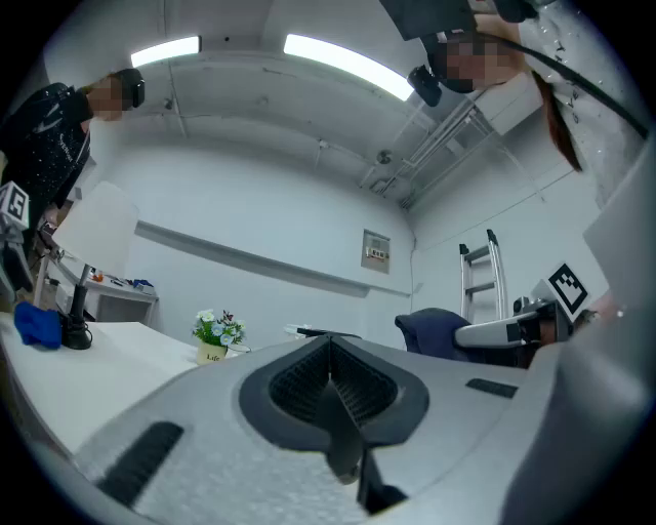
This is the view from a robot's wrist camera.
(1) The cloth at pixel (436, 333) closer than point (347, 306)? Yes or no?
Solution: yes
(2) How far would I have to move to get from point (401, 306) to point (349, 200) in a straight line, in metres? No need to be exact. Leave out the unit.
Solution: 1.8
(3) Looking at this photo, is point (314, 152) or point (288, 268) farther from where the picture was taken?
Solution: point (314, 152)
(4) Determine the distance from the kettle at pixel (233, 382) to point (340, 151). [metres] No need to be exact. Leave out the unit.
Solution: kettle not visible
